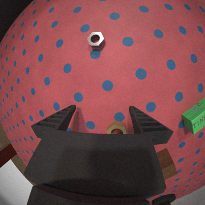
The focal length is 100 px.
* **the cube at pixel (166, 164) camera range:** 102 millimeters
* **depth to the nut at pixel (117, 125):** 123 millimeters
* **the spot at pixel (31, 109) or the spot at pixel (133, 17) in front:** the spot at pixel (133, 17)
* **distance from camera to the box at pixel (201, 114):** 80 millimeters
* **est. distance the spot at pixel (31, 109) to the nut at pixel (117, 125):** 176 millimeters
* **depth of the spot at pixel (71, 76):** 134 millimeters
